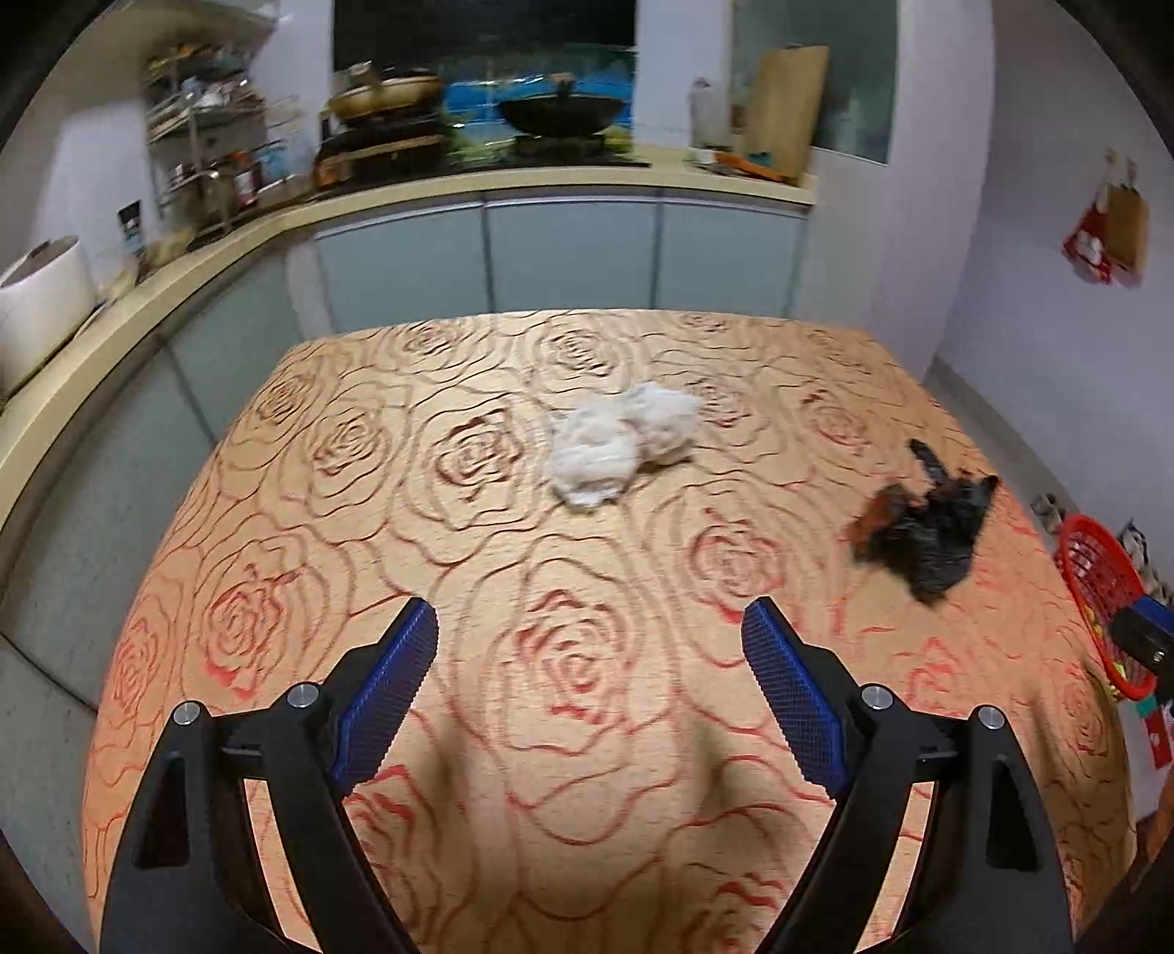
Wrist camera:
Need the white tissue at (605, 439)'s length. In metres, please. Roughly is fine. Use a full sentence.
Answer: From one end to the other, the white tissue at (605, 439) is roughly 0.09 metres.
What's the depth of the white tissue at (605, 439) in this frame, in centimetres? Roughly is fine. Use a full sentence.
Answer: The distance from the camera to the white tissue at (605, 439) is 24 centimetres.
